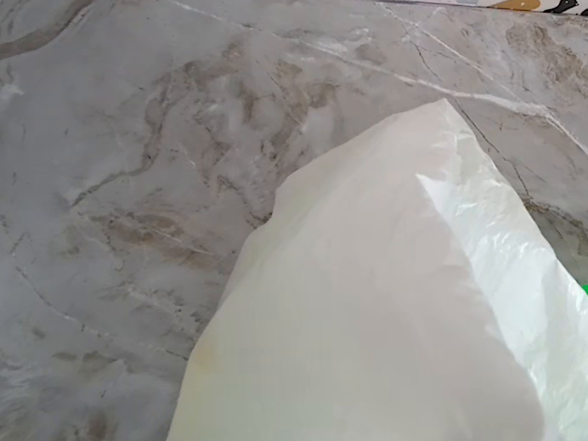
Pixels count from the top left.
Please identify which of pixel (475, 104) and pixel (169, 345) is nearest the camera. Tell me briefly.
Pixel (169, 345).
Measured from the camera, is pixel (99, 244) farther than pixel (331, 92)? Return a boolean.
False
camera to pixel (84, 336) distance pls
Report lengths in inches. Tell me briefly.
14.4 inches.
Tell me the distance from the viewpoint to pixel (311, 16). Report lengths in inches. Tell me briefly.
Maybe 18.5 inches.
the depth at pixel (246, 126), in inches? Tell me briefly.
Approximately 16.8 inches.
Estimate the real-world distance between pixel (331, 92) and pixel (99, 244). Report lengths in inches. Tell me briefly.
Best guess: 7.0 inches.
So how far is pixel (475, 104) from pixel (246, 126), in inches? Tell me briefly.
Estimated: 7.4 inches.
